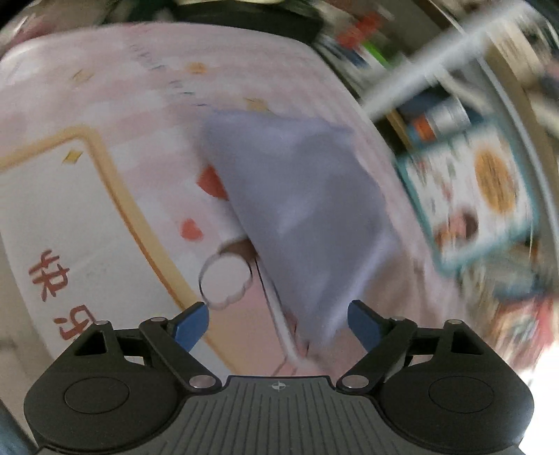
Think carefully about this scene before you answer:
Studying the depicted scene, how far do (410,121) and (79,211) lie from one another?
0.619 metres

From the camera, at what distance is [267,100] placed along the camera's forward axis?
0.946 ft

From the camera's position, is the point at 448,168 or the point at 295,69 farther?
the point at 448,168

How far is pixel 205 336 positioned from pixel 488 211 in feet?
1.753

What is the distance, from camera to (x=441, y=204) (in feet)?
1.396

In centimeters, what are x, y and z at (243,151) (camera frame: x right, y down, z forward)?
(-3.0, -7.4, 20.3)

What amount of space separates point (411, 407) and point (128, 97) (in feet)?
0.889

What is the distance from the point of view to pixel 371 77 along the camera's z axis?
487mm

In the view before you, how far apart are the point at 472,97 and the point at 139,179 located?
0.571 metres

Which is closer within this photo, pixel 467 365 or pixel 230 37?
pixel 467 365

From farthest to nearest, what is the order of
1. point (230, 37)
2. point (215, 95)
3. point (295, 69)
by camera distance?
1. point (295, 69)
2. point (230, 37)
3. point (215, 95)

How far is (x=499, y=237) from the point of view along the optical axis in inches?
15.50

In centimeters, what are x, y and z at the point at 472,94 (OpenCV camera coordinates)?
(38.1, -29.3, 34.8)

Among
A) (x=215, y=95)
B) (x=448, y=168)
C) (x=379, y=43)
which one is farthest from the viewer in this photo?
(x=379, y=43)

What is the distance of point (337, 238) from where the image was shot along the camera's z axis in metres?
0.222

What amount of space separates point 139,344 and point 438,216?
1.655 feet

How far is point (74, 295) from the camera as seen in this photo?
12.0 centimetres

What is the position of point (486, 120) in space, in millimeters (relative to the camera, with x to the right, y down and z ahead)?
(426, -251, 369)

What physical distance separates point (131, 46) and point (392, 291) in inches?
15.52

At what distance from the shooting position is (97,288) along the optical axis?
0.428 feet

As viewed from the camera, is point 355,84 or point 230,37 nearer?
point 230,37

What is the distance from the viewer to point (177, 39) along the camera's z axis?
0.769 feet

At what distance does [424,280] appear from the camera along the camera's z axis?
1.202 ft
